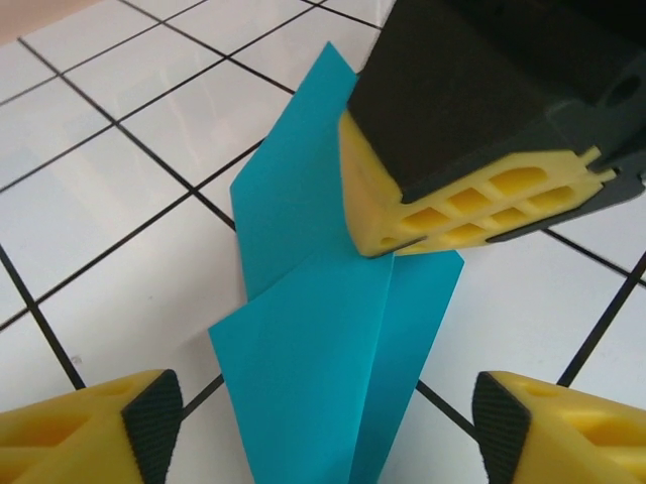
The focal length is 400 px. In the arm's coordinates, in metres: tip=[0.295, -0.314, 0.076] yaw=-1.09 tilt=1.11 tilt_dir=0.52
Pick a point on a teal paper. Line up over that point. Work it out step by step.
Teal paper: at (321, 357)
Where the gripper would land: (333, 413)
Error right in the picture ~ -0.004 m
Error up in the picture ~ 0.017 m
Picture right, in the arm's axes = (cos(yaw), sin(yaw)) = (cos(-1.09), sin(-1.09)) = (0.462, -0.887)
Picture up, in the arm's axes = (-sin(yaw), cos(yaw)) = (0.887, 0.462)
Move = error right * picture right + error up * picture up = -0.004 * (0.462, -0.887) + 0.017 * (0.887, 0.462) = (0.013, 0.011) m
Goal = tip + move = (0.295, -0.314) + (0.013, 0.011) = (0.308, -0.303) m
Distance to move = sqrt(0.013**2 + 0.011**2) = 0.017 m
Lined up already (within 0.02 m)? 0.017 < 0.02, so yes
